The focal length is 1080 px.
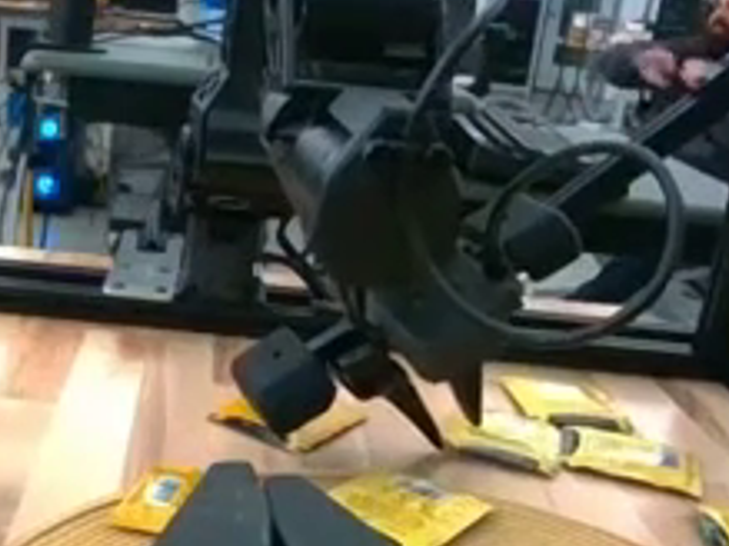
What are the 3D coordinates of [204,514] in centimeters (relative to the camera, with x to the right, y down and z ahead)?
(-1.4, 2.1, 9.1)

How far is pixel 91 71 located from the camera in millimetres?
783

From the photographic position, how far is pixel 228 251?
2.620ft

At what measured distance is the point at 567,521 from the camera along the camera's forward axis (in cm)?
58.5

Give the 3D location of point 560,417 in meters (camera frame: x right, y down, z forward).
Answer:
(0.123, 0.094, 0.726)

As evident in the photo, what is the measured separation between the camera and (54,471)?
54.7cm

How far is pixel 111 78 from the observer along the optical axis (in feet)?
2.580

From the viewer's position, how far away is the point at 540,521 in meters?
0.578

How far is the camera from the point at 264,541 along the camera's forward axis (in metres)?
0.086

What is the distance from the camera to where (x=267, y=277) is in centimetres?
83.9

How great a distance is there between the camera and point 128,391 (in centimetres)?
65.5
